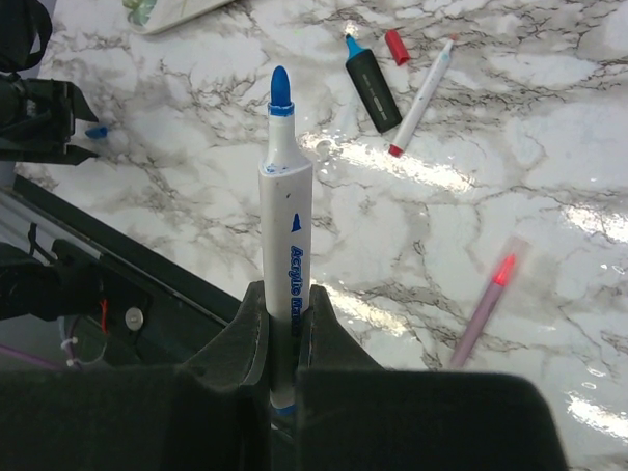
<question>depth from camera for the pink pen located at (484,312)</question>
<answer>0.327 m</answer>
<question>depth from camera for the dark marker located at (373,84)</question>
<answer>0.366 m</answer>
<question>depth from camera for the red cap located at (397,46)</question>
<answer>0.363 m</answer>
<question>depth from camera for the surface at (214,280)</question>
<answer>0.452 m</answer>
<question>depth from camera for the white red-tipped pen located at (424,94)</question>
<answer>0.350 m</answer>
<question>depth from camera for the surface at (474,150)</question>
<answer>0.341 m</answer>
